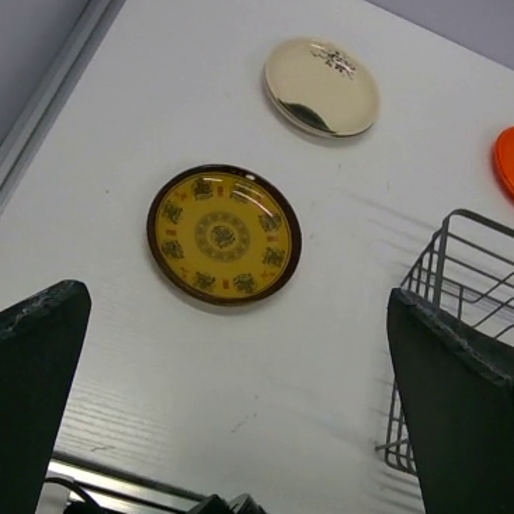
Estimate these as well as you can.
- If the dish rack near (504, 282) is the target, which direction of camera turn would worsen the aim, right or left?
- Left
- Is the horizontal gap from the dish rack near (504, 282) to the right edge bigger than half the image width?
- No
